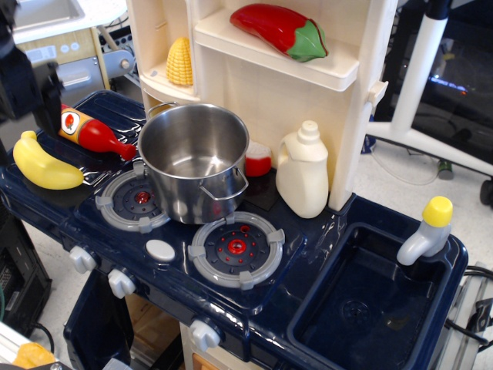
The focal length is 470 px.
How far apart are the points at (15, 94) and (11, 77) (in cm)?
1.5
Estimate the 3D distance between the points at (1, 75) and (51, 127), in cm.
10.6
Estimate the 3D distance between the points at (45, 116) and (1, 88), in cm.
8.9
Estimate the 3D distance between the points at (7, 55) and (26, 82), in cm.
2.2
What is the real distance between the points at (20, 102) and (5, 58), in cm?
3.5
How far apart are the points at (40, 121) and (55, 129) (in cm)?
2.3
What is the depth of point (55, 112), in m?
0.414
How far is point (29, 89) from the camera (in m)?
0.351
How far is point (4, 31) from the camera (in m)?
0.344
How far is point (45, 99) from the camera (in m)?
0.398
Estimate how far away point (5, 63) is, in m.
0.328
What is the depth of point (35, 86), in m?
0.354
